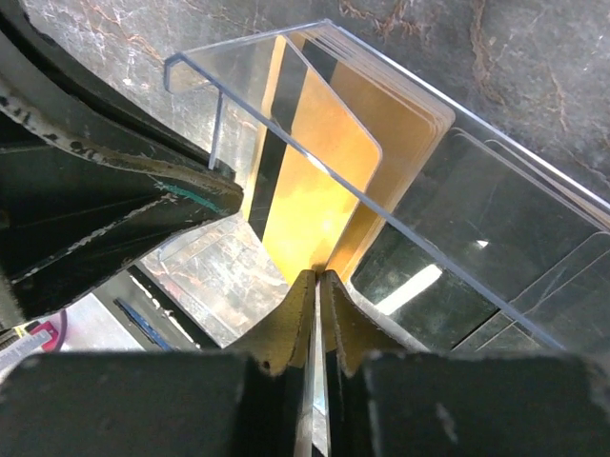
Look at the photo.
<question>Please tell me the depth of the orange credit card near (320, 190) as seen from the camera.</question>
<answer>approximately 147 mm</answer>
<question>Do you think the surface at (429, 186) or the surface at (456, 332) is closer to the camera?</question>
<answer>the surface at (429, 186)</answer>
<question>What's the depth of the surface at (349, 96) in this frame?</question>
<answer>approximately 126 mm</answer>
<question>Given the surface at (105, 378) and the surface at (371, 161), return the one closer to the camera.</question>
<answer>the surface at (105, 378)</answer>
